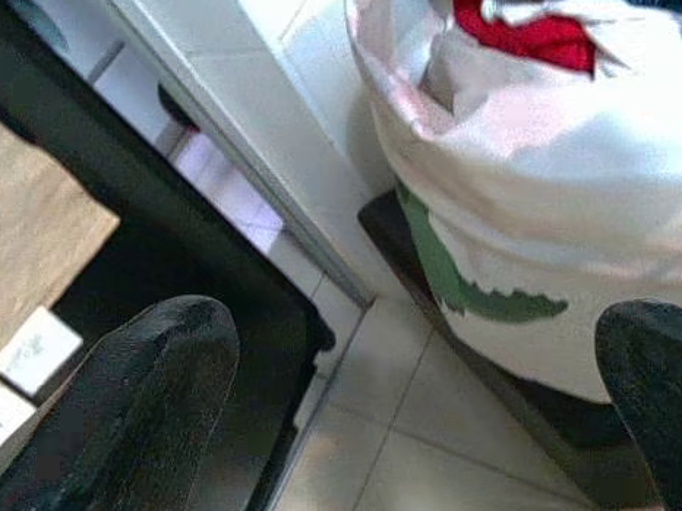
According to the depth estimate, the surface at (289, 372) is 93 centimeters from the camera.
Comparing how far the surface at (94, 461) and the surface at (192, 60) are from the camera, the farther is the surface at (192, 60).
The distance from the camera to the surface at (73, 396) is 7 centimeters.
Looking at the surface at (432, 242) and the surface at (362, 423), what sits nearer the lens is the surface at (432, 242).
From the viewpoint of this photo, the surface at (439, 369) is 92 centimeters away.
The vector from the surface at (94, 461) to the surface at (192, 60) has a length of 70 centimeters.
